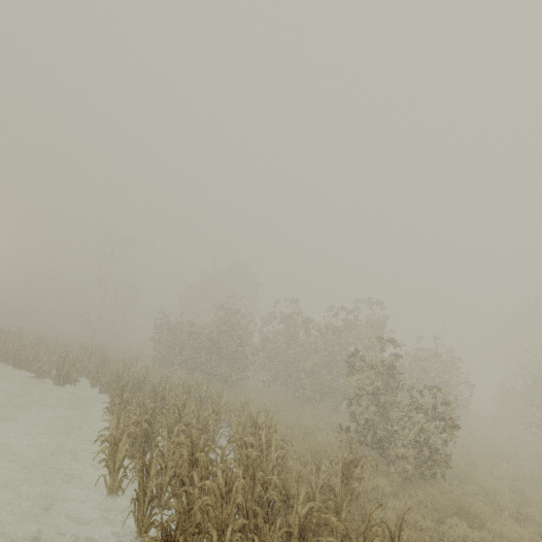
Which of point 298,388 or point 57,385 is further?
point 298,388

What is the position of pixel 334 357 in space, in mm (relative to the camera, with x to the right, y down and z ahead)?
(3713, 5289, 19477)

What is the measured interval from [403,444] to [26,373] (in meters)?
20.1

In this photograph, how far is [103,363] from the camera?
18.2m

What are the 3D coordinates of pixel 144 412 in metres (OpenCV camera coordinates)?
(-3.96, 4.51, 9.78)

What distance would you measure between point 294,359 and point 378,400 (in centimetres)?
1029

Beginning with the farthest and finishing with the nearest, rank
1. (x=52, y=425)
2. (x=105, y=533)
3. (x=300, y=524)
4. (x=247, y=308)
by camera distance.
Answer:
(x=247, y=308)
(x=52, y=425)
(x=105, y=533)
(x=300, y=524)

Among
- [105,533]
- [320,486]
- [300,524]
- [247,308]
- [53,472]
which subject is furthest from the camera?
[247,308]

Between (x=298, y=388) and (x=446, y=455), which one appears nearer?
(x=446, y=455)

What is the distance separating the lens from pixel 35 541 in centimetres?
548

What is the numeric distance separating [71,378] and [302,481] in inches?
536

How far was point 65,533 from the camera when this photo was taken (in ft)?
19.0

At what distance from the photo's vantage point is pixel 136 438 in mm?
8808

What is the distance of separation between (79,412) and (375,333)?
16.9 m

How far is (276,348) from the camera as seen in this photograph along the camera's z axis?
2351 centimetres

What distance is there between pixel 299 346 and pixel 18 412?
609 inches

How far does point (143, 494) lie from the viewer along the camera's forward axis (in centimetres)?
563

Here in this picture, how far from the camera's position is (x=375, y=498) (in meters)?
8.36

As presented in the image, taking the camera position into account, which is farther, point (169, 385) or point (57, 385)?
point (57, 385)

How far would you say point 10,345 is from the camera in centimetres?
1905

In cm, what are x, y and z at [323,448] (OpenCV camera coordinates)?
(173, 608, 1080)

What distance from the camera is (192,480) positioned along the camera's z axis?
6.13m
